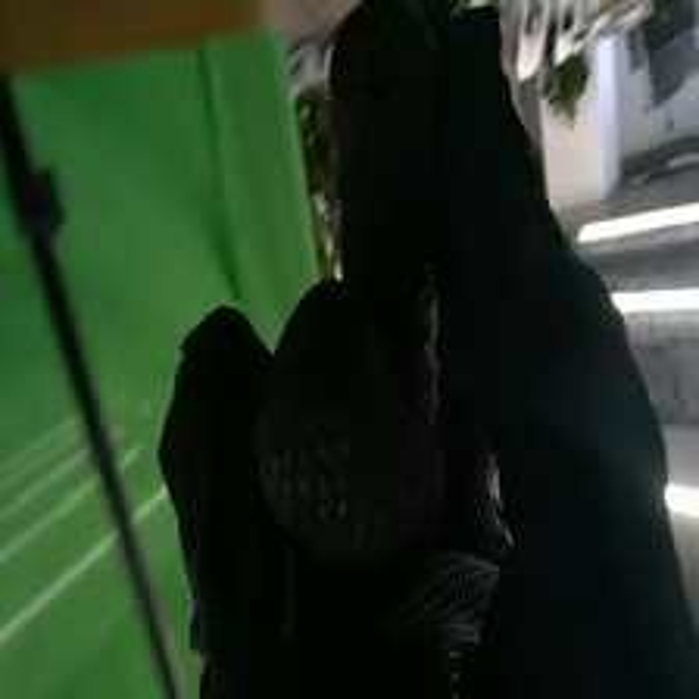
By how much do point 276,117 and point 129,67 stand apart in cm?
48.8

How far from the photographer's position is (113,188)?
106.2 cm

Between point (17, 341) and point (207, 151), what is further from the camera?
point (207, 151)

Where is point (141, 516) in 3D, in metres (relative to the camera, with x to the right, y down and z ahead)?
(-0.658, 0.298, 1.092)

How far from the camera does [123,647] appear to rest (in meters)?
1.027

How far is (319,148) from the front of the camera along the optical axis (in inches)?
108.31

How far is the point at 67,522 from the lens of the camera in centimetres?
94.4

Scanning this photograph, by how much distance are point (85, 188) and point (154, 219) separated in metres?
0.183

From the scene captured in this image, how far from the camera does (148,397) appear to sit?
1115 mm

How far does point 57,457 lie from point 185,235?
0.517m

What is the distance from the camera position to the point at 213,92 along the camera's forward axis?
1295 millimetres

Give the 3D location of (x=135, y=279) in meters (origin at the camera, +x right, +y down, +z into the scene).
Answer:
(-0.680, -0.119, 1.096)

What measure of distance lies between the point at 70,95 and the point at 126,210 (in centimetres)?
21.5

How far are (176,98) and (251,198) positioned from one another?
0.307m

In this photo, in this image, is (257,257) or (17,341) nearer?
(17,341)

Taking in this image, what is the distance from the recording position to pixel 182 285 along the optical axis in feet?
3.939

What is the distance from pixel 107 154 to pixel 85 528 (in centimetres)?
61.7

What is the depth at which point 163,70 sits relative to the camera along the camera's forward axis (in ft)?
3.874

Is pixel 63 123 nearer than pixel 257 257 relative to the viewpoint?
Yes

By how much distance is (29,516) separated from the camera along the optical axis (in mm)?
893

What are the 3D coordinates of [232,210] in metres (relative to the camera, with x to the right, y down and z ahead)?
(-0.455, -0.289, 1.327)
